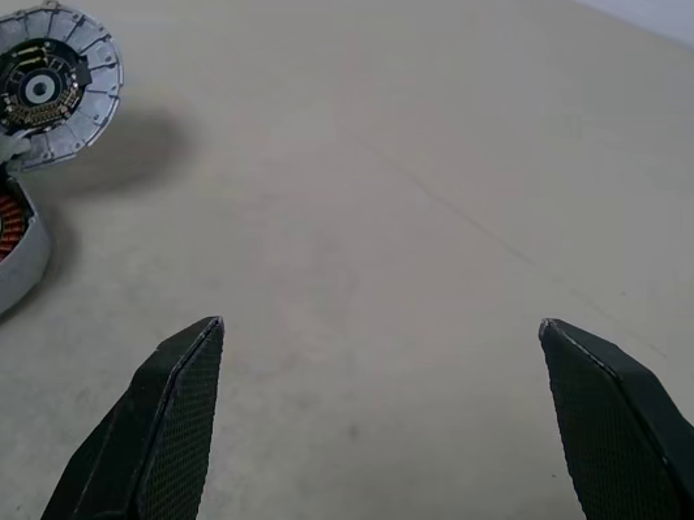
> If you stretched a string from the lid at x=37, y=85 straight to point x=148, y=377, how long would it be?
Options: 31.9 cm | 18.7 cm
18.7 cm
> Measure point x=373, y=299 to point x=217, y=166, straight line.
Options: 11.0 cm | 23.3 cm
11.0 cm
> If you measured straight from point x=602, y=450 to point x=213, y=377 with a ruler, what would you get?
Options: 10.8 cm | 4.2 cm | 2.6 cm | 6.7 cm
6.7 cm
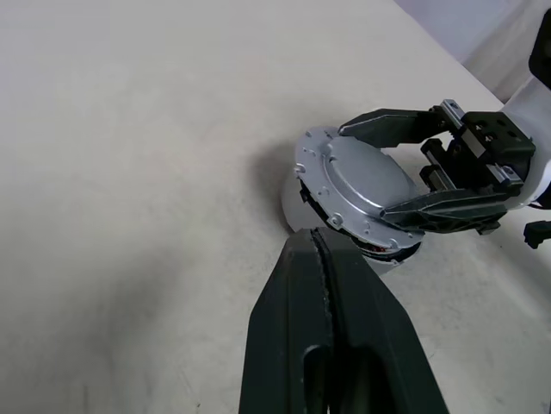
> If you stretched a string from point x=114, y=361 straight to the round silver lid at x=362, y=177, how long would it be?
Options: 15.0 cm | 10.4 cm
15.0 cm
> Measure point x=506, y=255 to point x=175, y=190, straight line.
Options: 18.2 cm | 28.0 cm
28.0 cm
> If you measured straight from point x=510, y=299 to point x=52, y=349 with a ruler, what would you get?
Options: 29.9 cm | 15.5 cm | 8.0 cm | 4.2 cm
29.9 cm
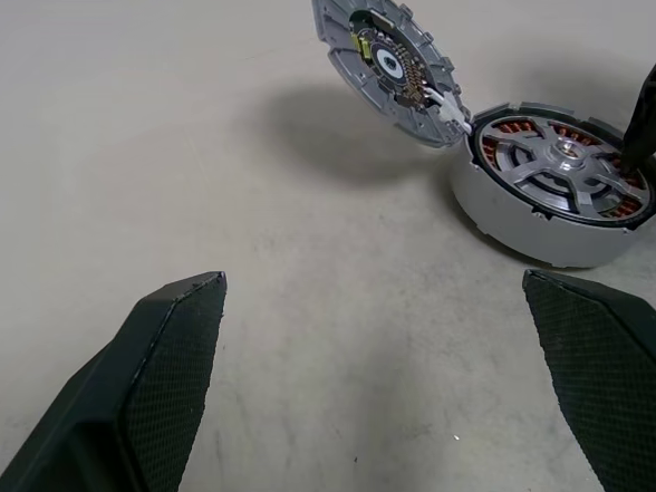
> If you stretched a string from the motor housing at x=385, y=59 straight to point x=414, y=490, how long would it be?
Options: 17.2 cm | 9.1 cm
17.2 cm
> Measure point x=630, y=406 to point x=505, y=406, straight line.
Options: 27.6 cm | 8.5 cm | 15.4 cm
8.5 cm
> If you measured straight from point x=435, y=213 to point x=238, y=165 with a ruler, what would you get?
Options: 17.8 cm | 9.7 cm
9.7 cm
